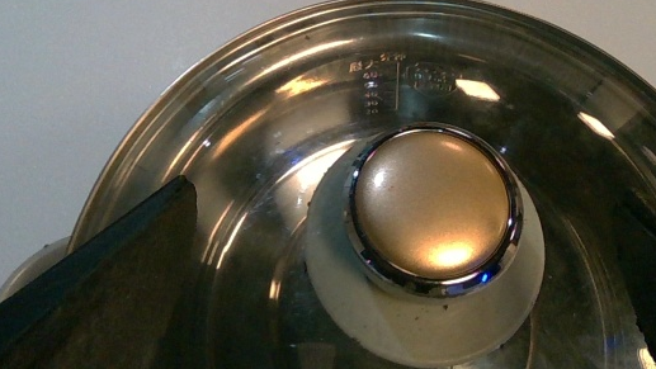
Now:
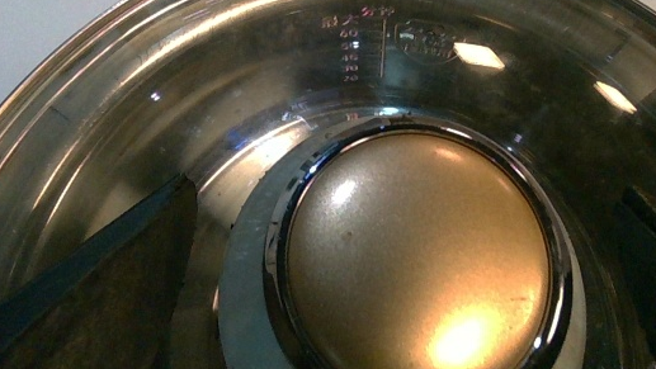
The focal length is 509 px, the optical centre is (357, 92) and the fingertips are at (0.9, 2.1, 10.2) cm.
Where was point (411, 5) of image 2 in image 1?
[418, 51]
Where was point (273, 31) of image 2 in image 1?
[313, 74]
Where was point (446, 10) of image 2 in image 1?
[445, 54]
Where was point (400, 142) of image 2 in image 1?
[420, 137]
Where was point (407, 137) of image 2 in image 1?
[424, 134]
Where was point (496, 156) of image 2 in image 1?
[480, 143]
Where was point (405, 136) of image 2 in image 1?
[422, 133]
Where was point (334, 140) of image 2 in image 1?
[376, 140]
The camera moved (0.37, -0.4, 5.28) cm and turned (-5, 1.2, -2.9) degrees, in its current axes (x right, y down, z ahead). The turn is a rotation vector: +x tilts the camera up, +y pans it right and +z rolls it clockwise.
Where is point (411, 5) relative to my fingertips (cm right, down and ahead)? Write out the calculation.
Match in image 1: (418, 51)
Lens distortion: small
Without the rotation = (418, 51) rotated by (5, -1.2, 2.9) degrees = (411, 9)
Shift in y = 9 - 5 = 4 px, too small to triangulate
Depth by eye ≈ 18.8 cm
Right of the camera = (x - centre x) * depth / focal length = (411 - 357) * 18.8 / 509 = 2.0 cm
Down from the camera = (y - centre y) * depth / focal length = (5 - 92) * 18.8 / 509 = -3.2 cm
Offset = (right, down, depth) - fingertips = (2.0, -3.2, 18.8) - (0.9, 2.1, 10.2) = (1.1, -5.3, 8.6) cm
Is that point where the fingertips would close? no
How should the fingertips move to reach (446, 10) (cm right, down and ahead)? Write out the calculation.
Match in image 1: (445, 54)
Lens distortion: small, but the parallax is too slight for a reliable depth
Depth by eye ≈ 18.6 cm
Right of the camera = (x - centre x) * depth / focal length = (446 - 357) * 18.6 / 509 = 3.3 cm
Down from the camera = (y - centre y) * depth / focal length = (10 - 92) * 18.6 / 509 = -3.0 cm
Offset = (right, down, depth) - fingertips = (3.3, -3.0, 18.6) - (0.9, 2.1, 10.2) = (2.4, -5.1, 8.4) cm
Is that point where the fingertips would close? no
